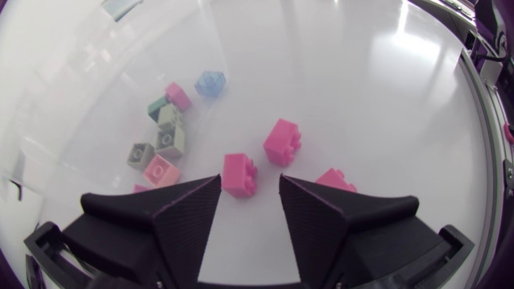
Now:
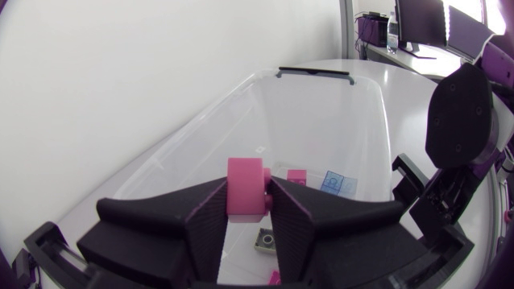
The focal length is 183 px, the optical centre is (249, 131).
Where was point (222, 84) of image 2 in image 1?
[143, 34]
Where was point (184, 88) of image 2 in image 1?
[106, 49]
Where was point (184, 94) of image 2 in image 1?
[108, 55]
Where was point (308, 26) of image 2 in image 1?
out of view
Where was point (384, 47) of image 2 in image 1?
out of view
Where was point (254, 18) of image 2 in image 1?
out of view
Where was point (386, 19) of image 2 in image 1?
out of view
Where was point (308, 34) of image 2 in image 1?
out of view
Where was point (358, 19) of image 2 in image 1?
out of view
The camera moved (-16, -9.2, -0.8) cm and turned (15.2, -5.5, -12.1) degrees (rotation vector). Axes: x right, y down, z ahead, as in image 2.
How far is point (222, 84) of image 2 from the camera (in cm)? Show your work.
In image 1: (143, 34)
Lens distortion: too large to triangulate
Estimated depth ≈ 61.1 cm
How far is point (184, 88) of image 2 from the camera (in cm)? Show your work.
In image 1: (106, 49)
Lens distortion: too large to triangulate
Estimated depth ≈ 51.5 cm
